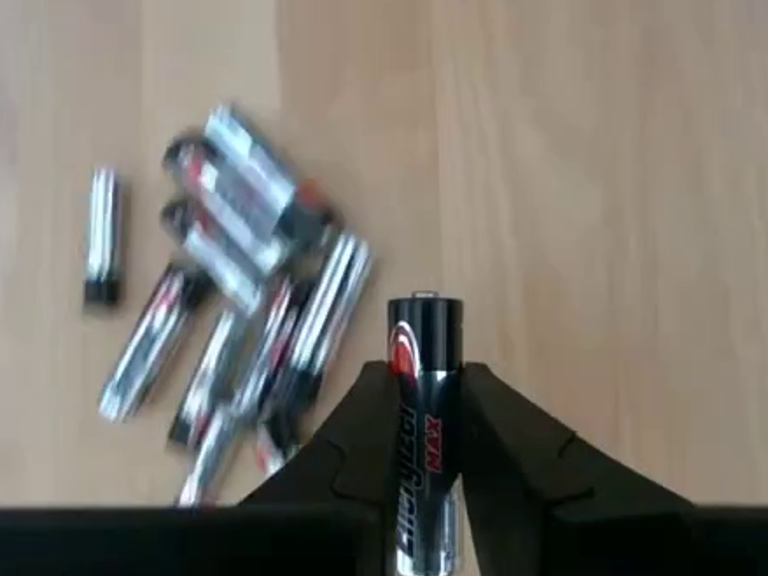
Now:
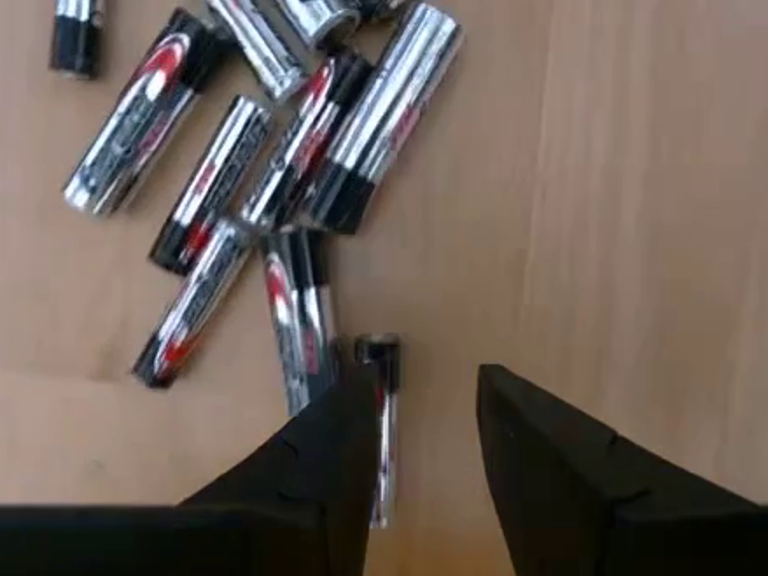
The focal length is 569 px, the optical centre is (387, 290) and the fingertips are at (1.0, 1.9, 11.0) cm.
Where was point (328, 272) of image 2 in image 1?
[298, 437]
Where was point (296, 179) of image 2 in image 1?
[268, 375]
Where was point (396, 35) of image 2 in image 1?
[326, 264]
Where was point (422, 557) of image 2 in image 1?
out of view
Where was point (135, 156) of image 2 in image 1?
[150, 369]
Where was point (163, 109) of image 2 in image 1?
[168, 330]
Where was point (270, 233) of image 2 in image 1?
[255, 417]
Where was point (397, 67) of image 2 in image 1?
[330, 286]
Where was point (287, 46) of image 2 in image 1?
[253, 276]
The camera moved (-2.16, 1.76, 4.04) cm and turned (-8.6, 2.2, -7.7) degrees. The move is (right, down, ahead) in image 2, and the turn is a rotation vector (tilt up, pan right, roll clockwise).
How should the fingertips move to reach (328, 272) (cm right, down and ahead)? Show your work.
In image 1: (298, 437)
Lens distortion: small
With the camera's turn undone = (298, 437) rotated by (8.6, -2.2, 7.7) degrees = (265, 335)
Shift in x = 265 - 328 = -63 px
Pixels from centre = 265 - 387 = -122 px
Depth = (focal length * move right - pixels from centre * move ahead) / shift = (569 * (-2.16) - (-122) * 4.04) / (-63) = (-1229.04 - (-492.88)) / (-63) = -736.16 / (-63) = 11.7 cm
Right of the camera = (x - centre x) * depth / focal length = (328 - 387) * 11.7 / 569 = -1.2 cm
Down from the camera = (y - centre y) * depth / focal length = (272 - 290) * 11.7 / 569 = -0.4 cm
Offset = (right, down, depth) - fingertips = (-1.2, -0.4, 11.7) - (1.0, 1.9, 11.0) = (-2.2, -2.3, 0.7) cm
Would the fingertips close on that exact spot? no
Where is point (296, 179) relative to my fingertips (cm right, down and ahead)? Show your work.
In image 1: (268, 375)
Lens distortion: small
With the camera's turn undone = (268, 375) rotated by (8.6, -2.2, 7.7) degrees = (242, 271)
Shift in y = 271 - 179 = 92 px
Pixels from centre = 271 - 290 = -19 px
Depth = (focal length * move down - pixels from centre * move ahead) / shift = (569 * 1.76 - (-19) * 4.04) / 92 = (1001.44 - (-76.76)) / 92 = 1078.2 / 92 = 11.7 cm
Right of the camera = (x - centre x) * depth / focal length = (296 - 387) * 11.7 / 569 = -1.9 cm
Down from the camera = (y - centre y) * depth / focal length = (179 - 290) * 11.7 / 569 = -2.3 cm
Offset = (right, down, depth) - fingertips = (-1.9, -2.3, 11.7) - (1.0, 1.9, 11.0) = (-2.9, -4.2, 0.7) cm
Would the fingertips close on that exact spot? no
